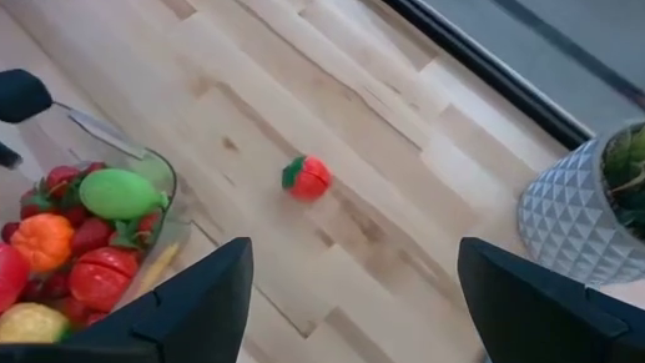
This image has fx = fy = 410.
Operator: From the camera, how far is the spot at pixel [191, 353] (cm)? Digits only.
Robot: 6.6
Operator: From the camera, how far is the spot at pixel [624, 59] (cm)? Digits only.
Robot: 162.3
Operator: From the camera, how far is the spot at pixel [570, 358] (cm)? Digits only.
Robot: 6.6
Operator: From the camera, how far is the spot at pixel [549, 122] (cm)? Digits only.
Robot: 46.8
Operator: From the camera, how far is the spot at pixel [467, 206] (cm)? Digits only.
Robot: 43.7
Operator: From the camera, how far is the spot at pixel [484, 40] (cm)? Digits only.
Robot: 159.1
